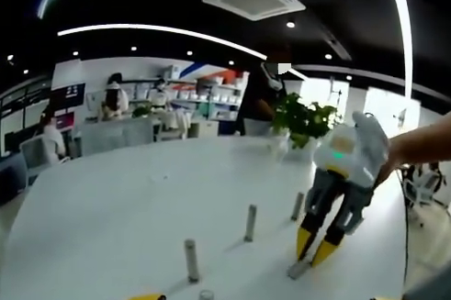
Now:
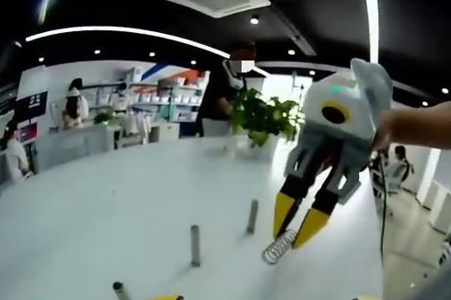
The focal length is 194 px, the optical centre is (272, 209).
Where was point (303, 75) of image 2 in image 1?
[340, 80]
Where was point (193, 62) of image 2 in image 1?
[231, 63]
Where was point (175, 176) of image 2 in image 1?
[223, 169]
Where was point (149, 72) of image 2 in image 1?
[187, 71]
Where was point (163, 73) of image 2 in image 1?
[202, 72]
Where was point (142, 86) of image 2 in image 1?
[181, 84]
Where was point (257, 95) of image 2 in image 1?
[299, 100]
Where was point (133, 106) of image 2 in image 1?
[172, 102]
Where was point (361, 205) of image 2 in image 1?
[392, 212]
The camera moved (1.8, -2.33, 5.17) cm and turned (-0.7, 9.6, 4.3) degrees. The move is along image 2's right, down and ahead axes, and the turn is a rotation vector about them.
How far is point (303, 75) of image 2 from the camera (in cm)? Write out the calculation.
Match in image 1: (340, 80)
Lens distortion: too large to triangulate
Estimated depth ≈ 446.5 cm
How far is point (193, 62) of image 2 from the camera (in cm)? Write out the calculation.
Match in image 1: (231, 63)
Lens distortion: too large to triangulate
Estimated depth ≈ 375.9 cm
